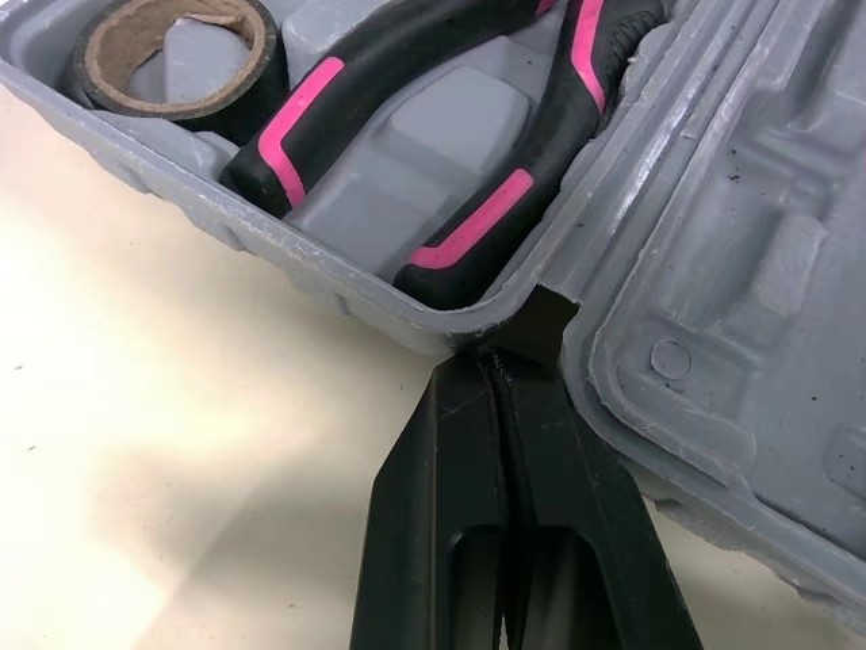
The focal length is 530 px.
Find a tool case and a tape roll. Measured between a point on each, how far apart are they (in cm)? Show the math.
Tool case: at (698, 237), depth ≈ 10.2 cm
Tape roll: at (127, 33), depth ≈ 11.9 cm
Difference across the image ≈ 13.0 cm
Depth difference = 11.9 − 10.2 = 1.7 cm
Distance = √(difference across the image² + depth difference²) = √(13.0² + 1.7²) = 13.1 cm
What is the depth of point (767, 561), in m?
0.076
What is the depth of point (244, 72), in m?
0.113
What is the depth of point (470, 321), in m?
0.085
